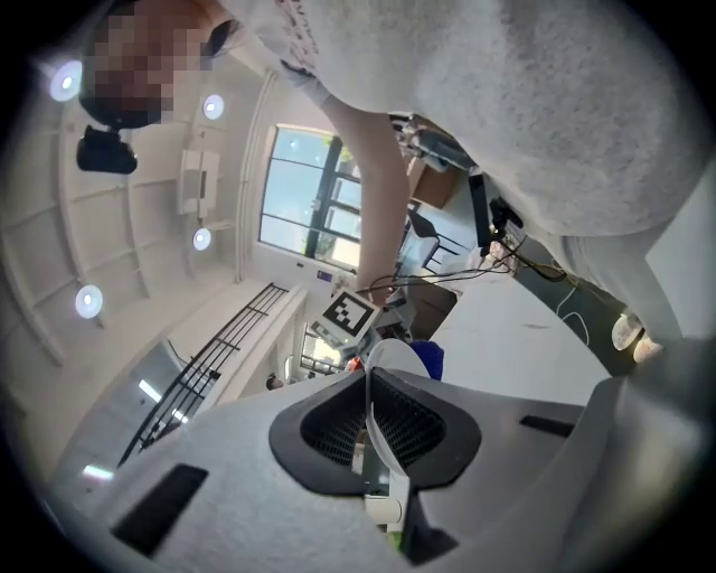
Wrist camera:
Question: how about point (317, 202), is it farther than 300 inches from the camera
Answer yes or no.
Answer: no

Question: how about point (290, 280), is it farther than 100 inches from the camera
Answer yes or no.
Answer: yes

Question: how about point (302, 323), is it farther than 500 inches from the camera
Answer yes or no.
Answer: no

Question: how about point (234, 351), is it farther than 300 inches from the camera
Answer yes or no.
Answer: no

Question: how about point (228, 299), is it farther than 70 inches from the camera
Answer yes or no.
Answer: yes

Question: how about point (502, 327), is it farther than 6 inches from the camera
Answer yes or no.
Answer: yes

